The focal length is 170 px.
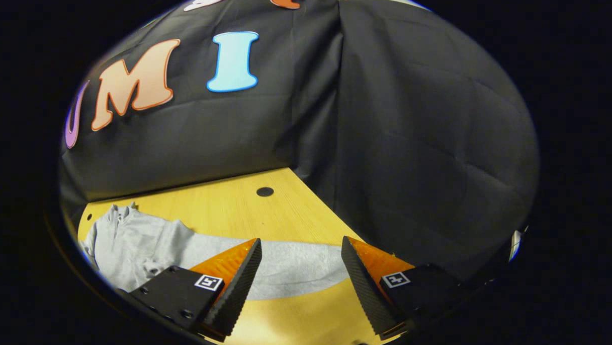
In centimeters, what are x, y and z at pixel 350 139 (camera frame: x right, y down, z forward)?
(21.6, -17.8, 74.3)

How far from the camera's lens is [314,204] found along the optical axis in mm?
501

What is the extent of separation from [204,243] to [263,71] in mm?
656

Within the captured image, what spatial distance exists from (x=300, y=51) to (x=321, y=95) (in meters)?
0.266

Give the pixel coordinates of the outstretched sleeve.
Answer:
(300, 267)

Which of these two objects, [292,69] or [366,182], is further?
[366,182]

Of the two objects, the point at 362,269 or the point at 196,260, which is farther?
the point at 196,260

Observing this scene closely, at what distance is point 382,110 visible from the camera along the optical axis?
1.847 feet

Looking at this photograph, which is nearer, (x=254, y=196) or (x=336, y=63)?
(x=254, y=196)

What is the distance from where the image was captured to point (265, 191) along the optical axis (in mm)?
554

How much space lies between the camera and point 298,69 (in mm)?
552

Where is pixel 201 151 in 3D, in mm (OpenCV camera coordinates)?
(-361, -84, 470)

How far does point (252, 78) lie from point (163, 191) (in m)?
0.612

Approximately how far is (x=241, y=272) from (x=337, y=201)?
893mm

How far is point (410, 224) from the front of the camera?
1.849 ft

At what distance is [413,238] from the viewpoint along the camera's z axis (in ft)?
1.802

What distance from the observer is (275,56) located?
1.573ft

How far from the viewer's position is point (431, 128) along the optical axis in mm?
422
